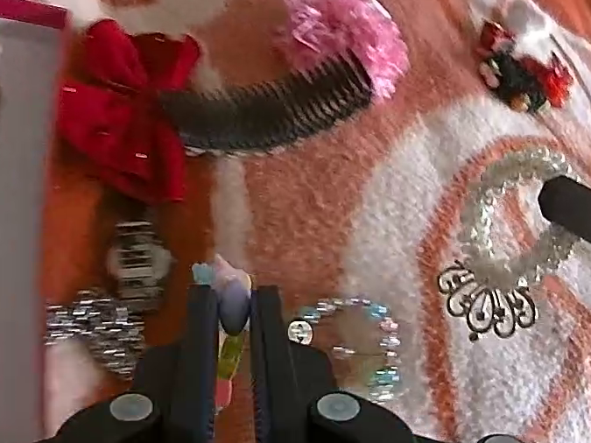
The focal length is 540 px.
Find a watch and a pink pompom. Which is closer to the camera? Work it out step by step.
Watch: at (139, 259), depth ≈ 24.8 cm
Pink pompom: at (345, 31), depth ≈ 34.5 cm
Comparison: 24.8 < 34.5
Answer: watch
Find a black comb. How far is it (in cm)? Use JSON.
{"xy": [266, 110], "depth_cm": 31.4}
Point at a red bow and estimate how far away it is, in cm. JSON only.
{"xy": [130, 106], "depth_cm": 28.8}
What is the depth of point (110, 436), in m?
0.072
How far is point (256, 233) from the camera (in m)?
0.271
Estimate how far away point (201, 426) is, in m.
0.076
